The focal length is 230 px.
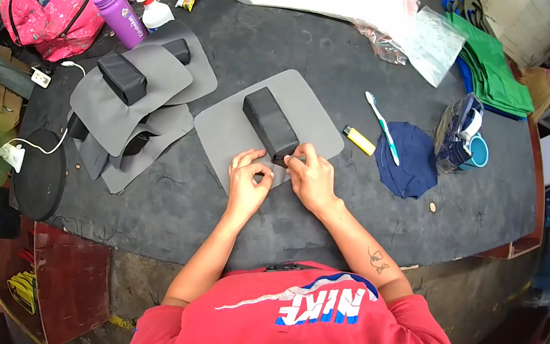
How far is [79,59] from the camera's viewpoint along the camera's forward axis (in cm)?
49.7

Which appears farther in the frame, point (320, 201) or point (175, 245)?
point (175, 245)

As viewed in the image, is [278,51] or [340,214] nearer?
[340,214]

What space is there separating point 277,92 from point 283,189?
0.690 feet

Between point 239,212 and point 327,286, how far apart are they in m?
0.19

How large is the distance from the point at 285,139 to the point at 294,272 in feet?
0.77

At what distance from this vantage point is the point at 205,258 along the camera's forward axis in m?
0.36

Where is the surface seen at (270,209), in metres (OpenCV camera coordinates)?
(-0.009, 0.073, 0.457)

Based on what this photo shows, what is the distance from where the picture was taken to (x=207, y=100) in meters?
0.49

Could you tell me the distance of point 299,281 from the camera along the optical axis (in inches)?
10.64

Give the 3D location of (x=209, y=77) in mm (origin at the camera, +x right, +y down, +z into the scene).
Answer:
(-148, -219, 490)

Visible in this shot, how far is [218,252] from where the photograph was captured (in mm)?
368

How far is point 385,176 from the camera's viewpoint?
1.545 feet

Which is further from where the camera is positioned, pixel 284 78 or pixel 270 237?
pixel 284 78

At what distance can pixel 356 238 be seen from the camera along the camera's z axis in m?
0.38

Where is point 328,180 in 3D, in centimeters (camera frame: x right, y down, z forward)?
(9.2, 1.5, 39.7)

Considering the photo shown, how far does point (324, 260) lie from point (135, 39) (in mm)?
732

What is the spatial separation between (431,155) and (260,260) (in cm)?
46.0

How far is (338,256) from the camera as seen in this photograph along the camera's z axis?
0.44 metres

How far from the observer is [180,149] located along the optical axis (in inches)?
18.37

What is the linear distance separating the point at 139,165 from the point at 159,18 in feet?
1.21
